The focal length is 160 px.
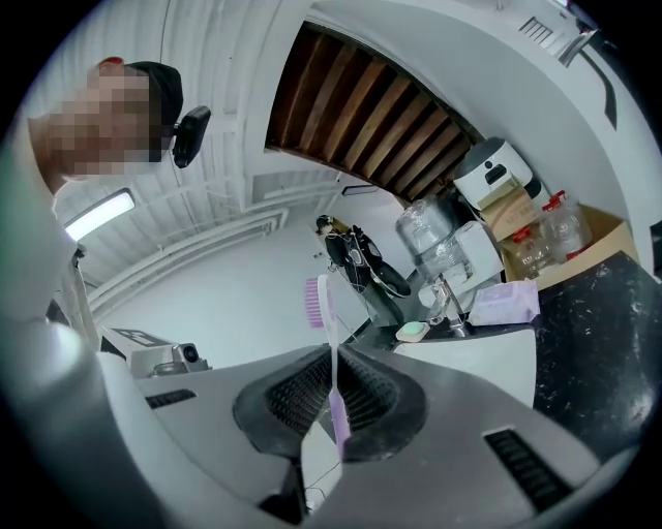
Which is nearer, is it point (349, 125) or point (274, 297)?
point (349, 125)

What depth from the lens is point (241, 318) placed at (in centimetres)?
195.2

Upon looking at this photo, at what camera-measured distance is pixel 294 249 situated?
2627 millimetres

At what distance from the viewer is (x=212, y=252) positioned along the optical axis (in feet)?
6.850

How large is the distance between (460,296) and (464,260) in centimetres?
40.4

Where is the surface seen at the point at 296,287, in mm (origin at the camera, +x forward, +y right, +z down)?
(2403, -589, 379)

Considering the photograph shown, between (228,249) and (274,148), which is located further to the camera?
(228,249)

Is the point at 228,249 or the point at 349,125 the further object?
the point at 228,249

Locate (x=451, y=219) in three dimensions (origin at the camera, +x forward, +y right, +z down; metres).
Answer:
(1.215, 1.093, -0.412)

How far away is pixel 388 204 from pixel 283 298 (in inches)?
146.60

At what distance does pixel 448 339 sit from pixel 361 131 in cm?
197.7

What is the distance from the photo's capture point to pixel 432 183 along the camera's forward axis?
1.915m

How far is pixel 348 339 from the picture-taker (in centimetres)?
238.1

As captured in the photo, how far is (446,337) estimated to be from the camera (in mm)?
388

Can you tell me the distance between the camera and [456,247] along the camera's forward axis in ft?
3.776

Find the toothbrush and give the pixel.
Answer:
[332, 355]

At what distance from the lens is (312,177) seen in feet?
8.000

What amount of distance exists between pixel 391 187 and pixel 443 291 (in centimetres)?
217.4
